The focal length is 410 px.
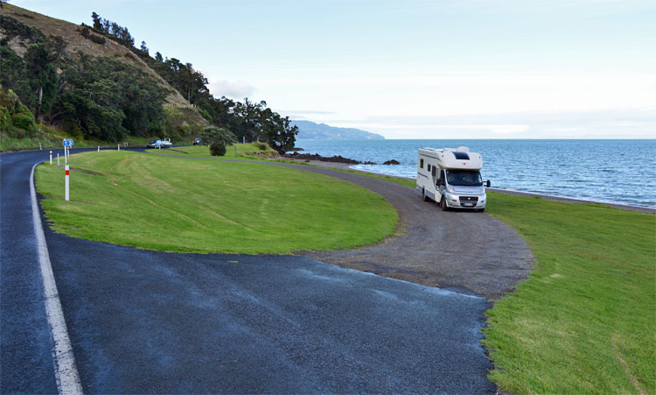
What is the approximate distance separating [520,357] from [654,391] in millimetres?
1817

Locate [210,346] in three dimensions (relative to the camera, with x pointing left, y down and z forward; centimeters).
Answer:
(154, 194, 535)

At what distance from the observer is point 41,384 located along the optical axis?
4.26 m

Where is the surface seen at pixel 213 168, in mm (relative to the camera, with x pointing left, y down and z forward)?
(12276, -3104, 44031)

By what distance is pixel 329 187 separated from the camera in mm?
34812

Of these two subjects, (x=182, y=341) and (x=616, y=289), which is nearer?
(x=182, y=341)

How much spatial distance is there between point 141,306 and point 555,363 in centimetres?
629

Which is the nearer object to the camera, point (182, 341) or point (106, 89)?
point (182, 341)

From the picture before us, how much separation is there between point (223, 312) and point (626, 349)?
684 cm

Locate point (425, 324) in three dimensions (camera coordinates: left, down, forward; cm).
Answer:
(-163, 212, 685)

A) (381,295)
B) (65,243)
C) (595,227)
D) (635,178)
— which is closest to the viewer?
(381,295)

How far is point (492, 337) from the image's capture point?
6.56m

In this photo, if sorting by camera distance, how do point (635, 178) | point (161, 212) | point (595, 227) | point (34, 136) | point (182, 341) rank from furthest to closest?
point (635, 178)
point (34, 136)
point (595, 227)
point (161, 212)
point (182, 341)

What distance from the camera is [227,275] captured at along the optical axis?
28.9 ft

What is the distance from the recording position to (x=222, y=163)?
169ft

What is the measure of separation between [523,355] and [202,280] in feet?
19.2

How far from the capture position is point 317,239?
51.9ft

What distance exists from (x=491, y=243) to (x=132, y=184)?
74.4 ft

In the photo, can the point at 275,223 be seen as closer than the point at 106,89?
Yes

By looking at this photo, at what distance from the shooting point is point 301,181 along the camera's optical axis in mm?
38438

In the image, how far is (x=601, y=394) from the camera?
5.21 metres

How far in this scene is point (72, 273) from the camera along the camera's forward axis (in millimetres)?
7832

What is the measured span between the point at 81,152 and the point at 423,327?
49.1 m
